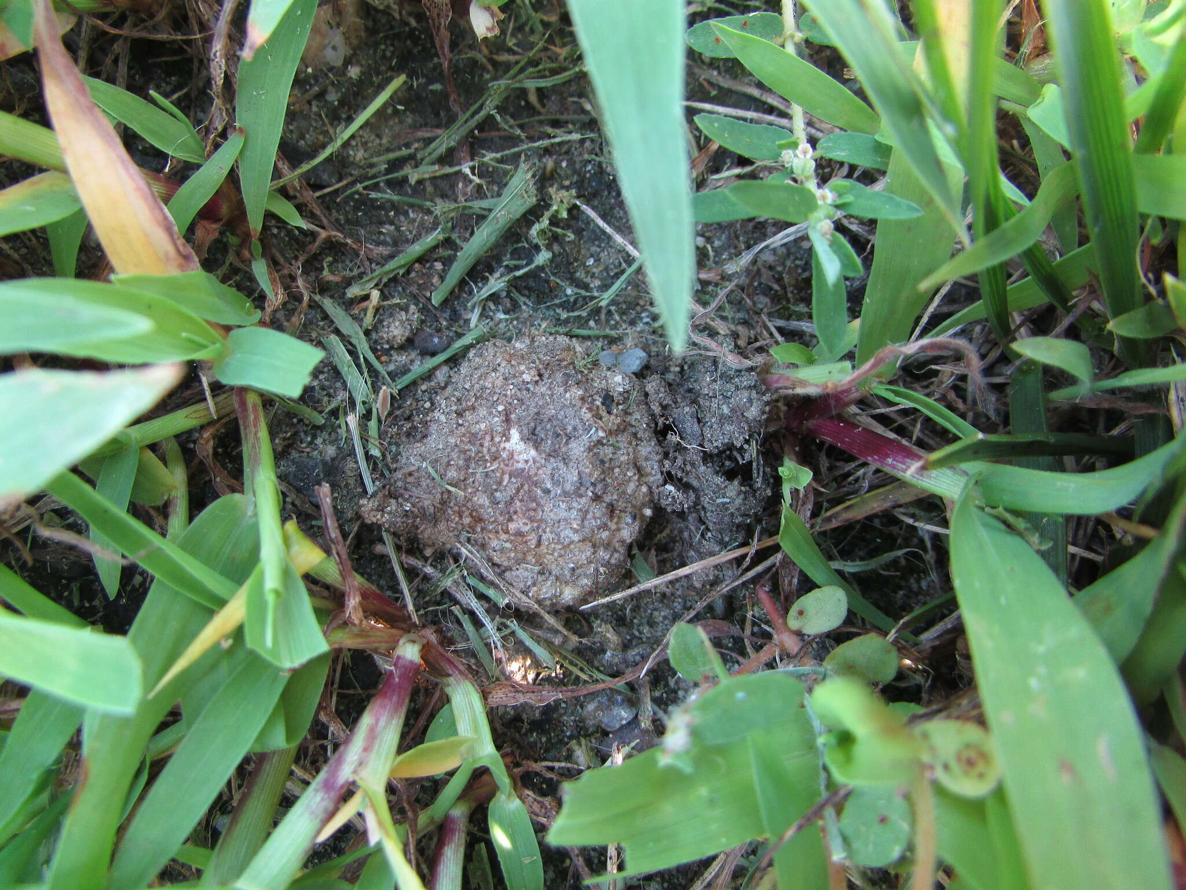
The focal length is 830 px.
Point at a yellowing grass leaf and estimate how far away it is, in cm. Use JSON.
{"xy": [432, 757], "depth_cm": 10.8}
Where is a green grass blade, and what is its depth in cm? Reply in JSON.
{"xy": [275, 572], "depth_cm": 9.6}
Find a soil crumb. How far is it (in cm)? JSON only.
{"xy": [530, 469], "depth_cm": 12.5}
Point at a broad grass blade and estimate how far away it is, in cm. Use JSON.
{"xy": [143, 544], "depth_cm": 10.3}
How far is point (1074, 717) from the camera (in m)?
0.08
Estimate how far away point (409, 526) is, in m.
0.13
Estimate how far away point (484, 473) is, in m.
0.13
